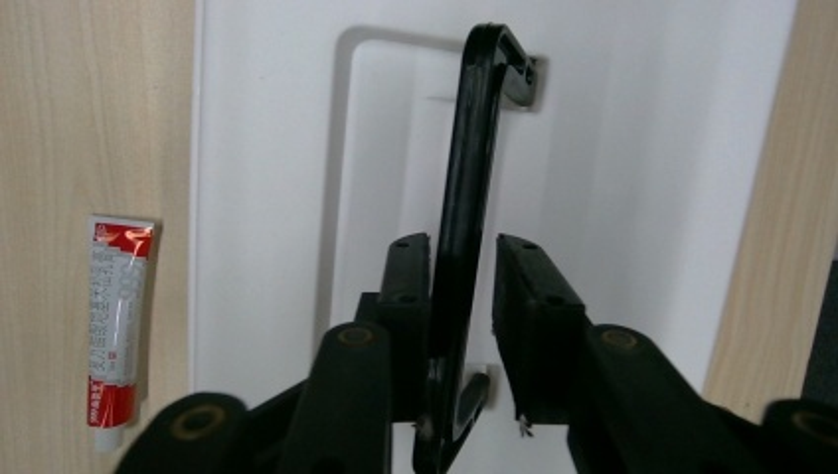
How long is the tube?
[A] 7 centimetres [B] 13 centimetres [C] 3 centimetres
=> [B] 13 centimetres
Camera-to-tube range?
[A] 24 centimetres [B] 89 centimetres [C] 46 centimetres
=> [A] 24 centimetres
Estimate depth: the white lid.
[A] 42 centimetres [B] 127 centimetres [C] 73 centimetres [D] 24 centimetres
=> [D] 24 centimetres
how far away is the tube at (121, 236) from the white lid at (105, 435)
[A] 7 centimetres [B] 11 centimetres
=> [B] 11 centimetres
